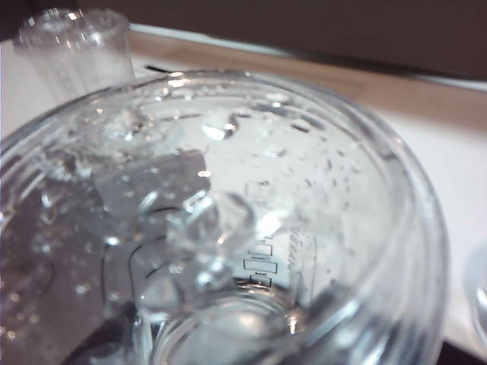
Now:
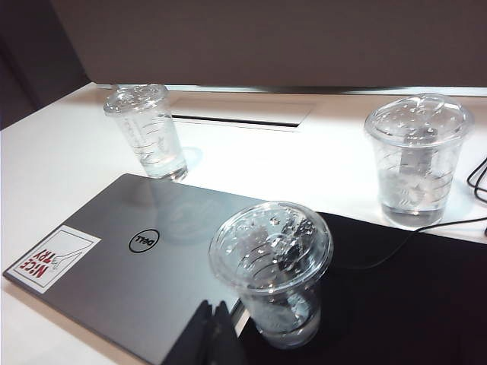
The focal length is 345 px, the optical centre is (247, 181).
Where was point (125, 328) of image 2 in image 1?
out of view
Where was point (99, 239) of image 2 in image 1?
out of view
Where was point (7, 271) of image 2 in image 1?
out of view
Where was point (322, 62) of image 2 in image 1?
[386, 24]
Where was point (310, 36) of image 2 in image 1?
out of view
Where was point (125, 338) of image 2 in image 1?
out of view
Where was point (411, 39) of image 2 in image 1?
out of view
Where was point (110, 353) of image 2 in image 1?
out of view
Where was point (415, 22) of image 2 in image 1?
out of view
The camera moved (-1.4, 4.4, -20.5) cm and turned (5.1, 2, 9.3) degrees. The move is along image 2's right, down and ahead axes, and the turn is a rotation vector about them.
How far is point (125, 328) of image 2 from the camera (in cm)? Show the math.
Match in image 1: out of view, so can't triangulate
Depth by eye ~ 34.2 cm
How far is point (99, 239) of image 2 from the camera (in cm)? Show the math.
Match in image 1: out of view, so can't triangulate
Depth by eye ~ 46.2 cm
